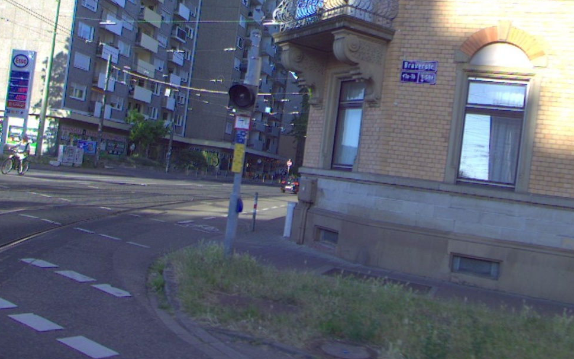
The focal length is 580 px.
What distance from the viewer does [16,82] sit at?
4021 centimetres

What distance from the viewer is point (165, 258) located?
9339mm

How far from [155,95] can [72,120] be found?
1753 cm

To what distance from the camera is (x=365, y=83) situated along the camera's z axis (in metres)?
11.1

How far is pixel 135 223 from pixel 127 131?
49366mm

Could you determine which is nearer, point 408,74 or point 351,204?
point 408,74

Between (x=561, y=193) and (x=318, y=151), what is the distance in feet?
16.3

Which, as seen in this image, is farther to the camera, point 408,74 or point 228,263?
point 408,74

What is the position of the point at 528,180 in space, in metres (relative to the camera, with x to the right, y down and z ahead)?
(4.15, 0.02, 10.00)

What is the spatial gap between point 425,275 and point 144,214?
28.8ft

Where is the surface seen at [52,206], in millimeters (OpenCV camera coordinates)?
(-6013, 670, 15057)

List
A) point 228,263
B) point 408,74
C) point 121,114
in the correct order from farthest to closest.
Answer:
point 121,114 > point 408,74 > point 228,263

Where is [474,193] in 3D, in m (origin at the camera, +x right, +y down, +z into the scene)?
(3.28, 0.24, 10.20)

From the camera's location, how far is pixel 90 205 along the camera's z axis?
1690 cm

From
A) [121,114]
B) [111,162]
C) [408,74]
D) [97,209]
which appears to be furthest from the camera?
[121,114]

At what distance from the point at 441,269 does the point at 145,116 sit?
60.2 metres

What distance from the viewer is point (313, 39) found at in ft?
38.0

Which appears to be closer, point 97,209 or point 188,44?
point 97,209

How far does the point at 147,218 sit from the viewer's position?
615 inches

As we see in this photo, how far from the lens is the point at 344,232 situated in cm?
1149

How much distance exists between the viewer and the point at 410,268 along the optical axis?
10562 millimetres

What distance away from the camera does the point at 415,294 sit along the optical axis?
875 cm

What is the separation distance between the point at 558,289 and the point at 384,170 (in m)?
3.51
